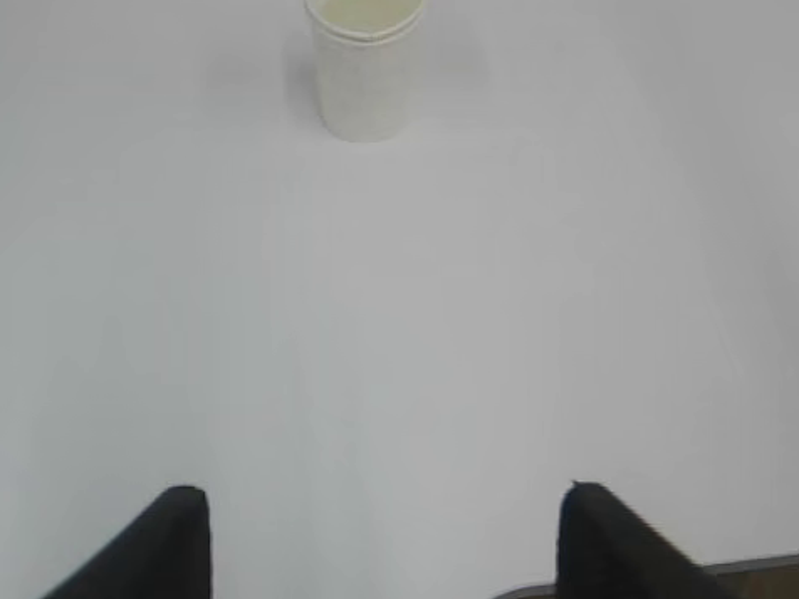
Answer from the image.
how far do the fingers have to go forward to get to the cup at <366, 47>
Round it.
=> 36cm
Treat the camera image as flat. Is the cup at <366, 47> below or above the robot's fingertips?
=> Above
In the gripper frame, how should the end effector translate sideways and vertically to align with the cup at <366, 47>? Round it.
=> 1cm left, 5cm up
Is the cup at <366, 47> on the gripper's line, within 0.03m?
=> No
